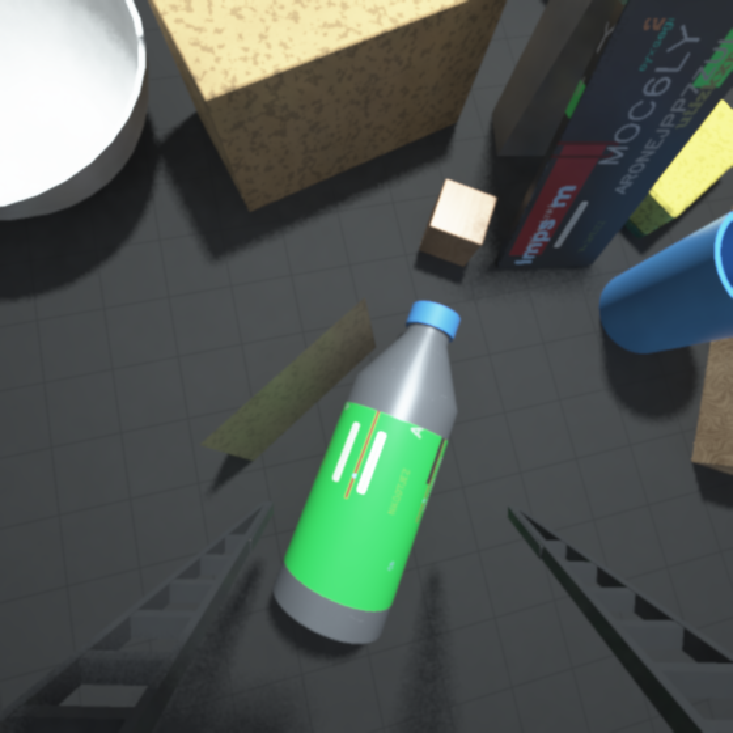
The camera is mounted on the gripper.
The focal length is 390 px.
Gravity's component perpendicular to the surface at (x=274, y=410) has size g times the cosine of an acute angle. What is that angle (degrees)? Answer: Approximately 74 degrees.
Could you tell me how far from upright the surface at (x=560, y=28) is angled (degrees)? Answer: Approximately 0 degrees.
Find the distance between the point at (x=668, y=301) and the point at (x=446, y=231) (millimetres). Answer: Approximately 132 millimetres.
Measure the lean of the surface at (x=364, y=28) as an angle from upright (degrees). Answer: Approximately 89 degrees.
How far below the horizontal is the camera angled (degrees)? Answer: Approximately 80 degrees.
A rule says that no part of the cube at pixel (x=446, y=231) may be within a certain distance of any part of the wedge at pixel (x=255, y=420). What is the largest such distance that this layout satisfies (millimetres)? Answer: Approximately 71 millimetres.
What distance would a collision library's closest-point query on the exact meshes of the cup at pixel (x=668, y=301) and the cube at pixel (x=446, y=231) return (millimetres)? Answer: Approximately 100 millimetres.
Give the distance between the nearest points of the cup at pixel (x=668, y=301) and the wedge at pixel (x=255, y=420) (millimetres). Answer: Approximately 163 millimetres.
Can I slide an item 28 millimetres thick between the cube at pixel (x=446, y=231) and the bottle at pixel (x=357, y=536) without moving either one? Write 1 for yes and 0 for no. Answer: 1
